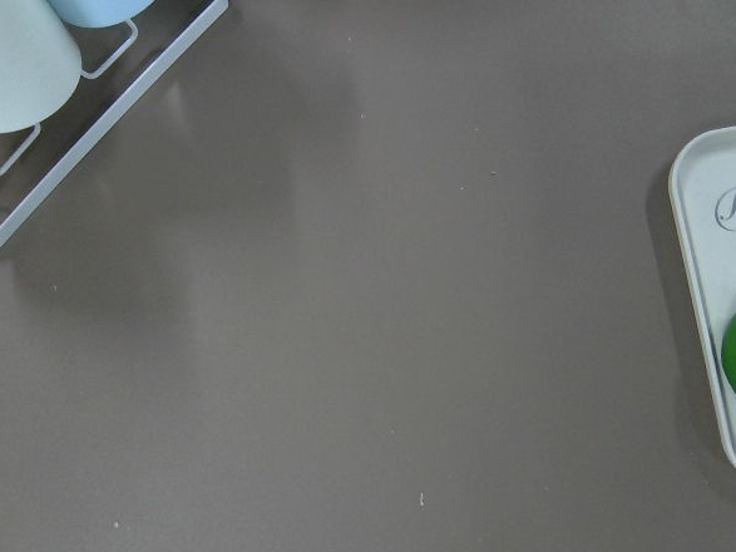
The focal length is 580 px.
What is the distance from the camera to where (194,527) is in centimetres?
36.1

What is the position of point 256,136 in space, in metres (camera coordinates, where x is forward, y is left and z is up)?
(0.382, 0.073, 0.091)

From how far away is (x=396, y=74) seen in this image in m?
0.382

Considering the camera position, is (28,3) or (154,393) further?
(154,393)

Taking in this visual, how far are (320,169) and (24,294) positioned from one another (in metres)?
0.208

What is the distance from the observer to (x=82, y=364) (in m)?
0.372

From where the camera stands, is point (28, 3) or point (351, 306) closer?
point (28, 3)

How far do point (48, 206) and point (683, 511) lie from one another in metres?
0.446

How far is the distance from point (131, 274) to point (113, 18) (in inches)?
6.06

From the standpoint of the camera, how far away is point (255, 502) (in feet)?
1.186

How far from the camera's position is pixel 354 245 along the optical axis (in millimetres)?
374

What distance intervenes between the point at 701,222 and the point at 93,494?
0.419 meters

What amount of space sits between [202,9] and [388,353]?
25.6cm

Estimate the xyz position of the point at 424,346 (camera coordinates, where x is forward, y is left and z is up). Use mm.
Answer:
(367, -36, -45)

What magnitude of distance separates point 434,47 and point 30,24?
0.759ft

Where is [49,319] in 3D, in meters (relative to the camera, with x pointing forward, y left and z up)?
(0.376, 0.205, -0.028)

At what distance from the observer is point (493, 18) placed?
0.384 m

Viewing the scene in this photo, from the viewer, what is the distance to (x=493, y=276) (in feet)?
1.211

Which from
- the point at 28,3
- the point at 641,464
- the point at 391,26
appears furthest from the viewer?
the point at 391,26

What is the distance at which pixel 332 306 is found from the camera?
0.371 m

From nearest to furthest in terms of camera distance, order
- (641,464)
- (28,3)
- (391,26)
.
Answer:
(28,3) → (641,464) → (391,26)

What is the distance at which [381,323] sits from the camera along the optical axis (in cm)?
36.9
